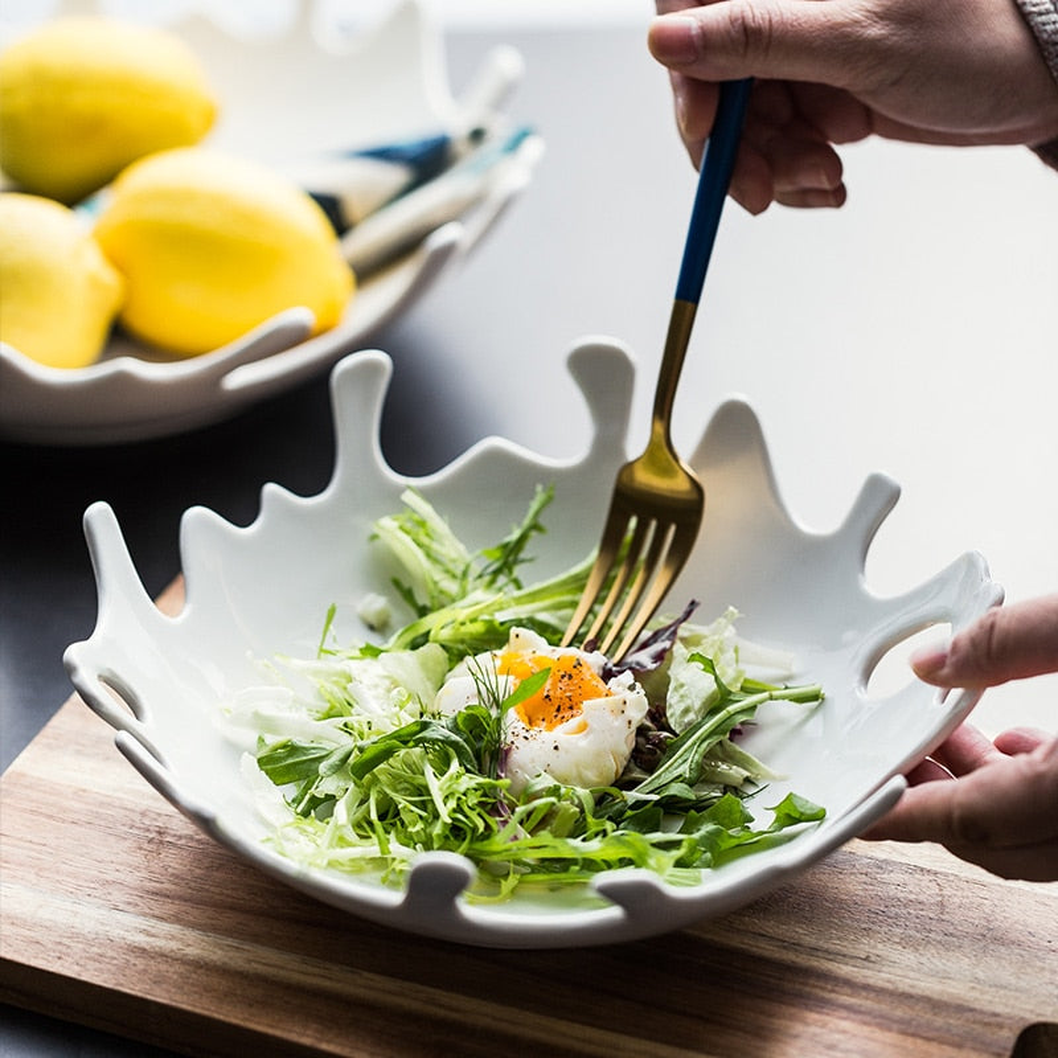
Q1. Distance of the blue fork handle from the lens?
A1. Roughly 0.675m from the viewpoint.

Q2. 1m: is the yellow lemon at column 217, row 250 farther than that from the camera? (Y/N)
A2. N

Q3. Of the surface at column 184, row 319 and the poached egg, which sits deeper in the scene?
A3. The surface at column 184, row 319, by depth.

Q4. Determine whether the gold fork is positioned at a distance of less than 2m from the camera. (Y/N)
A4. Y

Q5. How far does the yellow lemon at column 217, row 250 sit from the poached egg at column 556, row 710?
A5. Approximately 0.238m.

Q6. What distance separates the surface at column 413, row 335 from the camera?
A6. 0.883m from the camera.

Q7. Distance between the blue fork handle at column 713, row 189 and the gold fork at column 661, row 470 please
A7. It comes to 0.089m.

